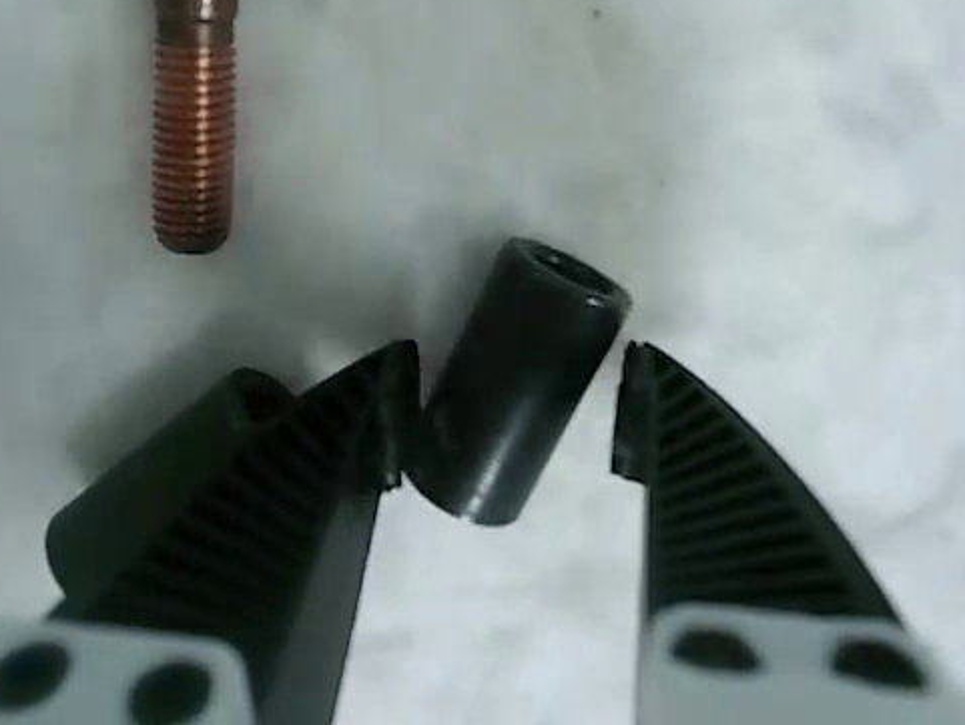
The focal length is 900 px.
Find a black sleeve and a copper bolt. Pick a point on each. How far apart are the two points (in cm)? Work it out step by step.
Black sleeve: pixel (516, 382), depth ≈ 10.8 cm
Copper bolt: pixel (193, 3), depth ≈ 10.0 cm
Offset across the image ≈ 5.6 cm
Depth offset = 10.8 − 10.0 = 0.8 cm
Total distance = √(offset across the image² + depth offset²) = √(5.6² + 0.8²) = 5.7 cm
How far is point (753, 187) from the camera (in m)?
0.114
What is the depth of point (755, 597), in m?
0.083
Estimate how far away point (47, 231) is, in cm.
11.2
